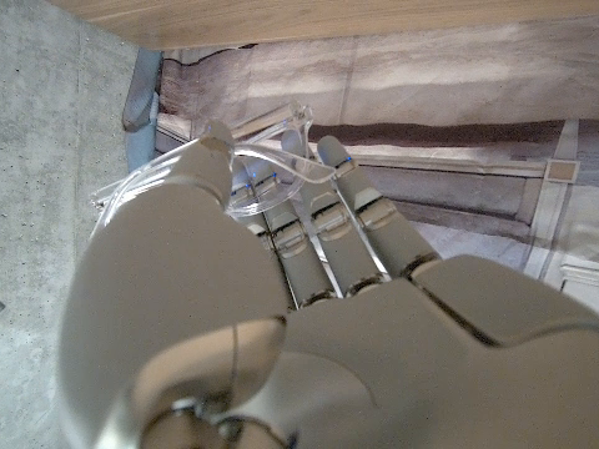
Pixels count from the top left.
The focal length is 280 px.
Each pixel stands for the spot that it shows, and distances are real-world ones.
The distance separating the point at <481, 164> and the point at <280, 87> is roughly 39.8 centimeters.
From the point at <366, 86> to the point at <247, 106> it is 27.6 centimeters.
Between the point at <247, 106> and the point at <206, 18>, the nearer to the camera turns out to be the point at <206, 18>.
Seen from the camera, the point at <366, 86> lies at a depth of 51.5 centimeters.
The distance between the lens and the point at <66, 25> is 63.7 centimeters.
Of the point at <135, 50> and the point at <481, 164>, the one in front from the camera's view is the point at <481, 164>.
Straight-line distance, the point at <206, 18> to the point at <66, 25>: 40.2 centimeters.
